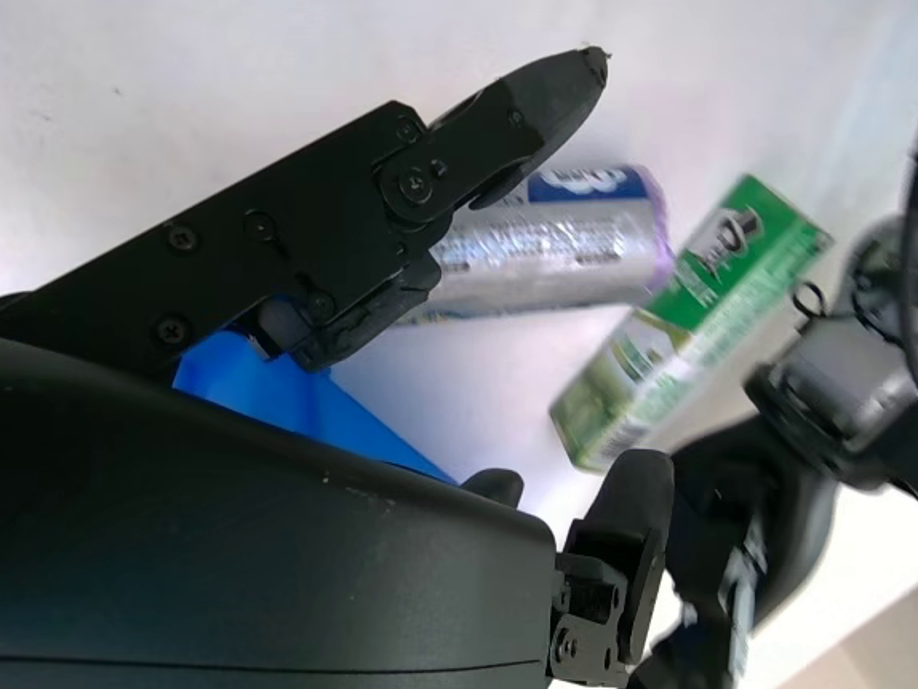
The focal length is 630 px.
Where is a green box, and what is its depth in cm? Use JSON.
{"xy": [746, 256], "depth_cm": 23.6}
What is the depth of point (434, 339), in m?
0.27
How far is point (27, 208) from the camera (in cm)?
19.3
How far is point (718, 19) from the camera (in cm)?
20.1
